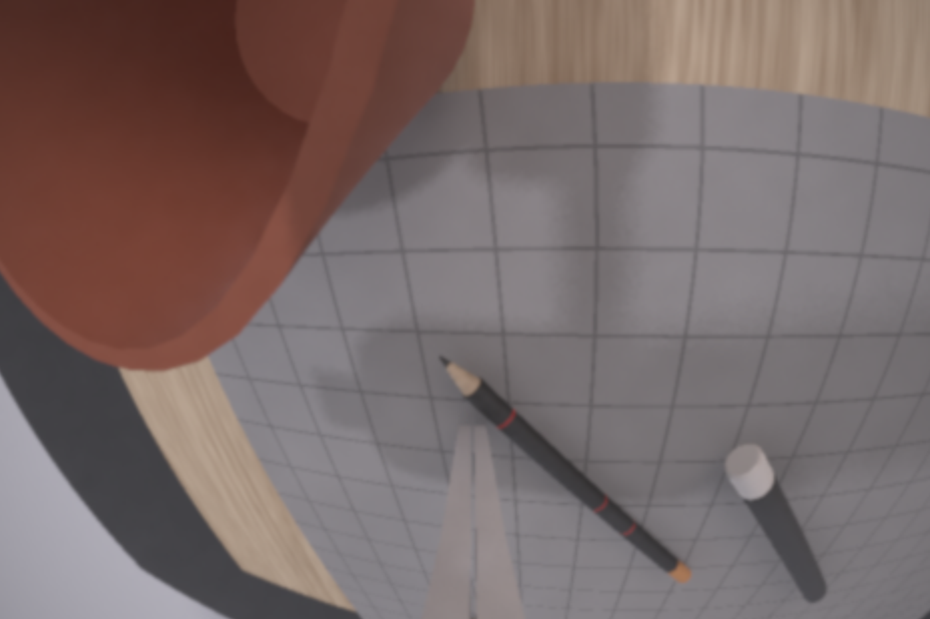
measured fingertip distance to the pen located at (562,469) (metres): 0.030
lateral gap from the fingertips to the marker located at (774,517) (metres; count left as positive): -0.101
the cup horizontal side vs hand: left
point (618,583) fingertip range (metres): 0.116
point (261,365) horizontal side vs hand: left
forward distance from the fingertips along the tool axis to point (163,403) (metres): 0.043
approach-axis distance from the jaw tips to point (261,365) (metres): 0.018
